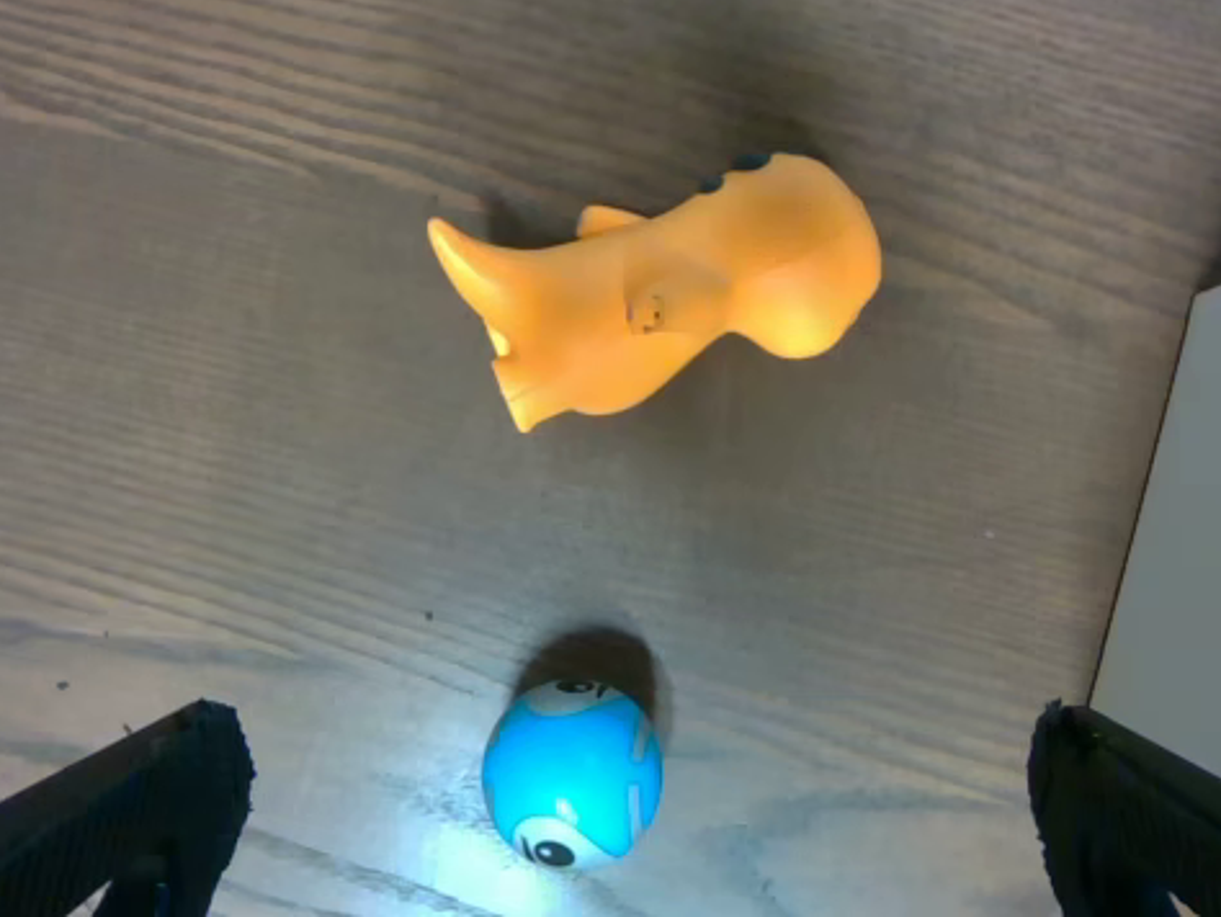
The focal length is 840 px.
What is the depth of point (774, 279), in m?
0.268
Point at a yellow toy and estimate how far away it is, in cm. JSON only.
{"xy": [604, 307], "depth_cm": 26.1}
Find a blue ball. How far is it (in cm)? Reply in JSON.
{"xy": [575, 758], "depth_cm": 25.3}
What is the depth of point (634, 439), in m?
0.319
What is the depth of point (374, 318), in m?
0.321
